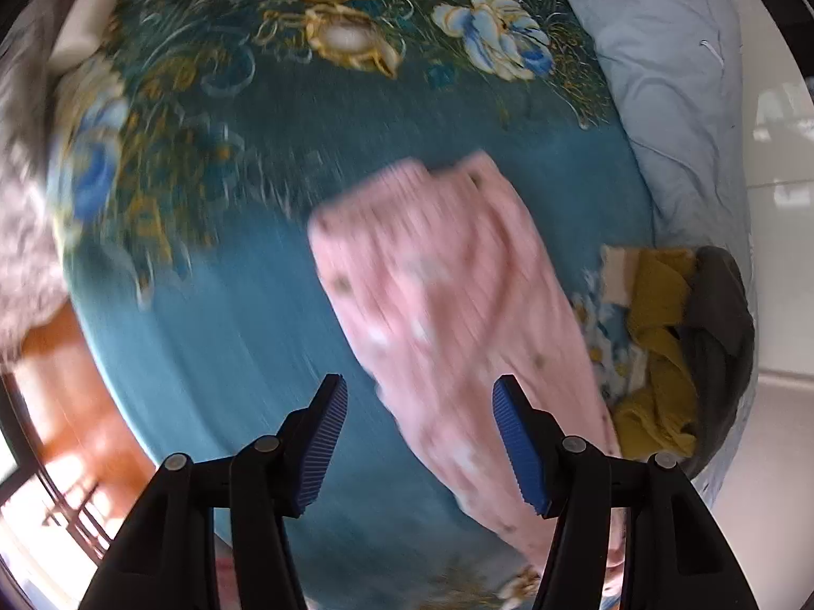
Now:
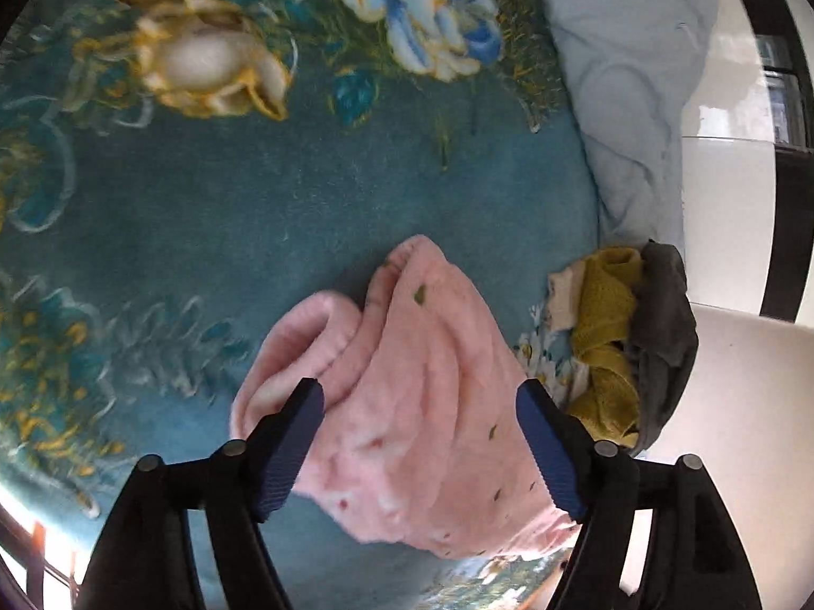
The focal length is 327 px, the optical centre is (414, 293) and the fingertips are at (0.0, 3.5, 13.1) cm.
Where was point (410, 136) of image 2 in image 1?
[479, 106]
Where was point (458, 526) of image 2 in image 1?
[487, 453]
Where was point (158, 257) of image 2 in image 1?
[301, 125]
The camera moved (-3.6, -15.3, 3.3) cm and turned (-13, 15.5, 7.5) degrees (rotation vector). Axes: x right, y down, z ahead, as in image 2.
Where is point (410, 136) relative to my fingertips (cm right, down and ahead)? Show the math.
Same point in image 1: (479, 106)
Lens distortion: too large to triangulate
Estimated depth ≈ 22.4 cm
Right of the camera ≈ -0.3 cm
Down from the camera ≈ -11.7 cm
Offset = (right, down, depth) - fingertips = (-0.3, -11.7, 22.4) - (0.0, 3.5, 13.1) = (-0.3, -15.2, 9.3) cm
Is that point where the fingertips would close? no
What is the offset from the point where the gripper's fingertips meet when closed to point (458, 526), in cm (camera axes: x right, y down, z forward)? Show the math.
Same point in image 1: (487, 453)
Lens distortion: too large to triangulate
Estimated depth ≈ 27.0 cm
Right of the camera ≈ 4.5 cm
Down from the camera ≈ 23.8 cm
Offset = (right, down, depth) - fingertips = (4.5, 23.8, 27.0) - (0.0, 3.5, 13.1) = (4.5, 20.3, 13.9) cm
Is that point where the fingertips would close? no
